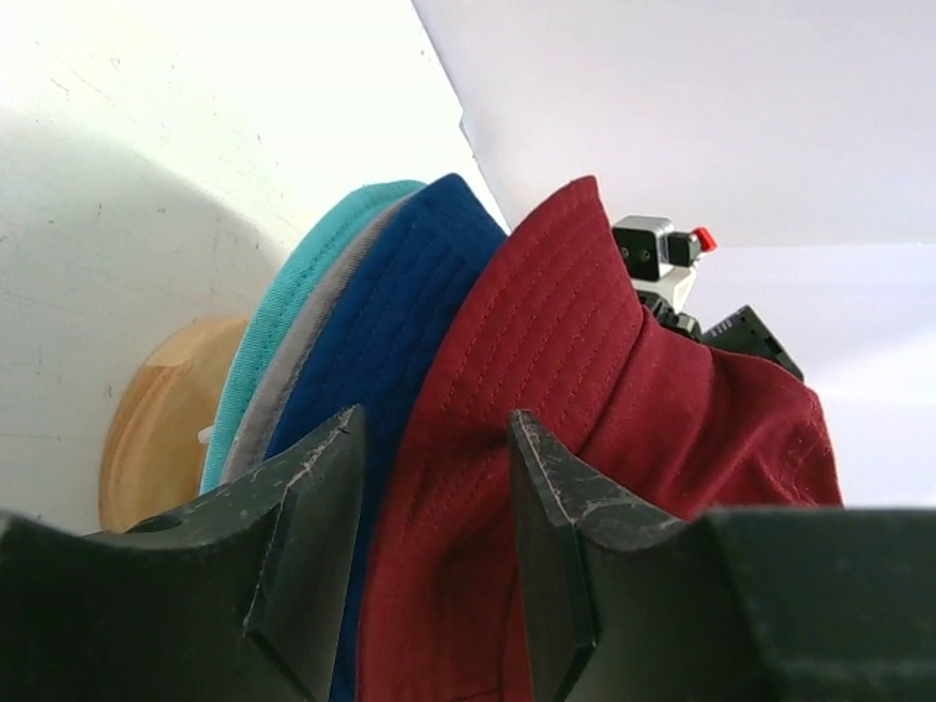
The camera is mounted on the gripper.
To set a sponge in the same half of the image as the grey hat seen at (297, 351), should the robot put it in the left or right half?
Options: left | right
left
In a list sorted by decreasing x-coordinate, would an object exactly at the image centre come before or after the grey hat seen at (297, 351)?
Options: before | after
before
